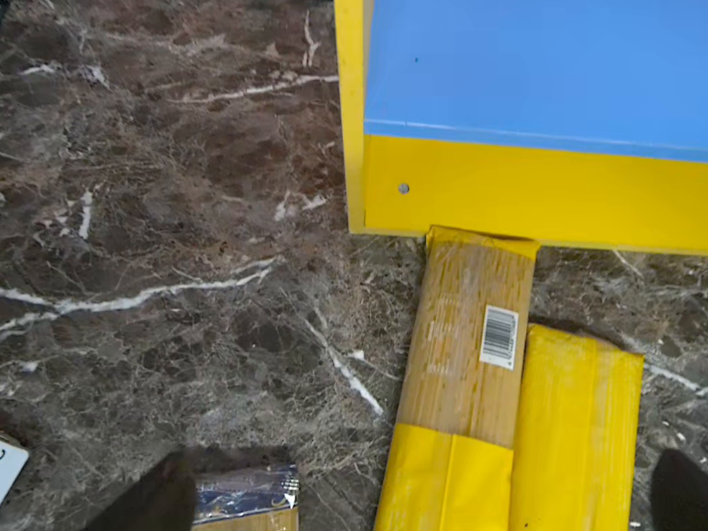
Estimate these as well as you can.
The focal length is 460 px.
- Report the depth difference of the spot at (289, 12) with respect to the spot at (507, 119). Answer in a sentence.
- The extra depth of the spot at (289, 12) over the spot at (507, 119) is 220 millimeters.
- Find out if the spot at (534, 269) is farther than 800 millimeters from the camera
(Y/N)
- N
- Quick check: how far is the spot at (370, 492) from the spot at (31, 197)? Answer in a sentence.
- The vector from the spot at (370, 492) to the spot at (31, 197) has a length of 334 millimeters.
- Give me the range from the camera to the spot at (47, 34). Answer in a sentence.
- The distance from the camera to the spot at (47, 34) is 460 millimeters.
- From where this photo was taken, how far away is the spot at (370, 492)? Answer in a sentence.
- The camera depth at the spot at (370, 492) is 323 millimeters.
